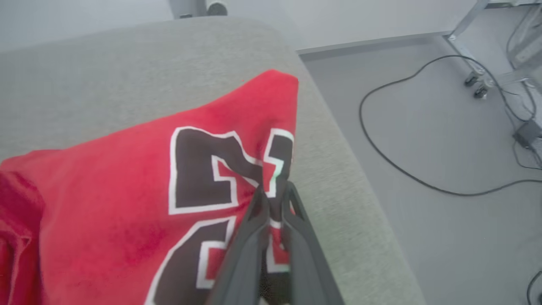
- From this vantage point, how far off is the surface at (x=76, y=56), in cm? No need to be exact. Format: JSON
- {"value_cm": 24}
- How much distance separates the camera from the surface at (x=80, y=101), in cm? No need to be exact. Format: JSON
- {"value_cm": 23}
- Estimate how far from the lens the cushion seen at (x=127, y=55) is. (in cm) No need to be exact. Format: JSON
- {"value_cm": 24}
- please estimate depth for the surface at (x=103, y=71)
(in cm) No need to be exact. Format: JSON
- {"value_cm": 24}
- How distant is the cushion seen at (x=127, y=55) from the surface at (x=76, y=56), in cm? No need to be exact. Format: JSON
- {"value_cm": 6}
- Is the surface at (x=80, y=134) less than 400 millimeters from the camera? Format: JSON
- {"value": true}
